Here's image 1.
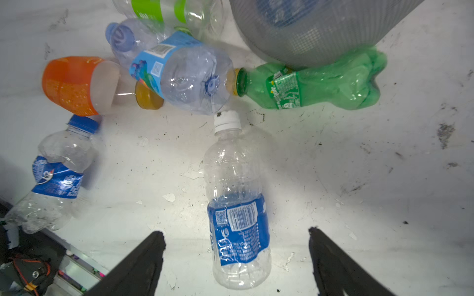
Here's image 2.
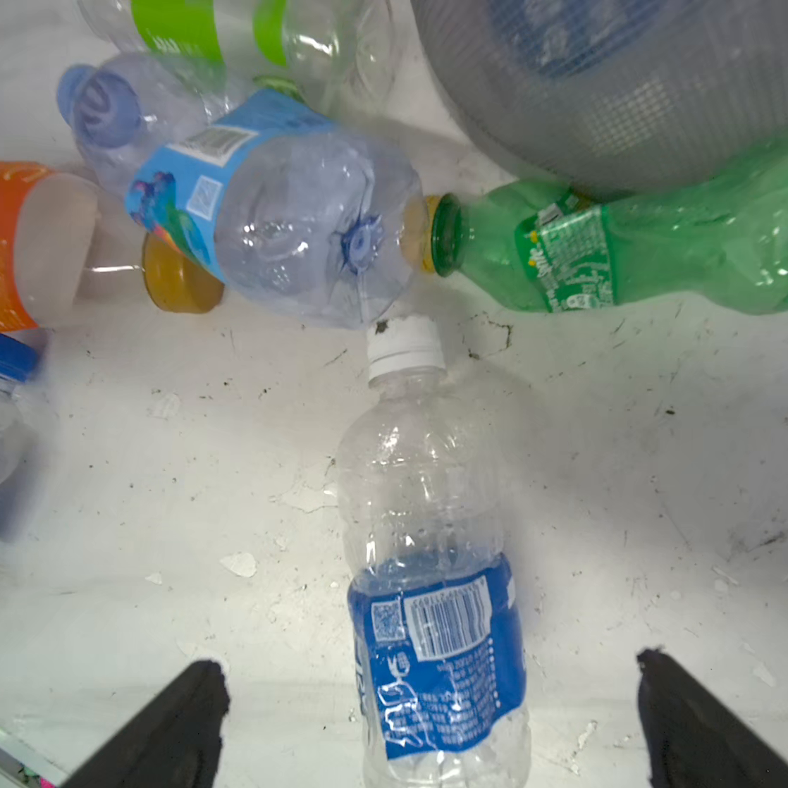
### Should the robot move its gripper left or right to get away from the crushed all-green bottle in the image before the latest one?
left

